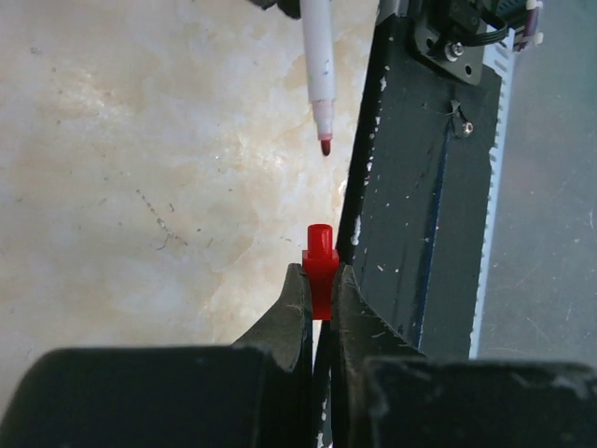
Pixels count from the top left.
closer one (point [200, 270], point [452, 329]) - Point [200, 270]
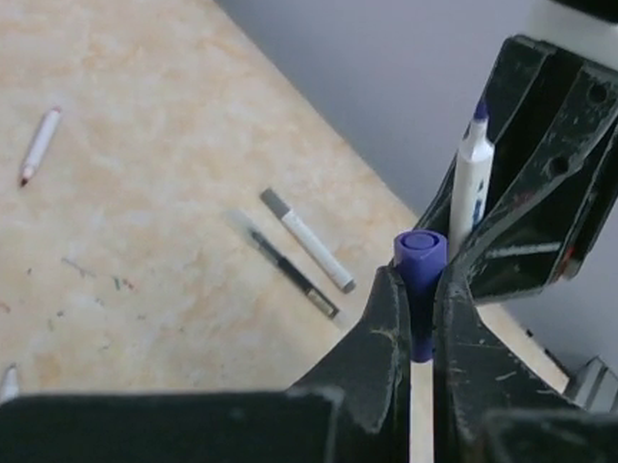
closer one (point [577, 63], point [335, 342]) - Point [577, 63]
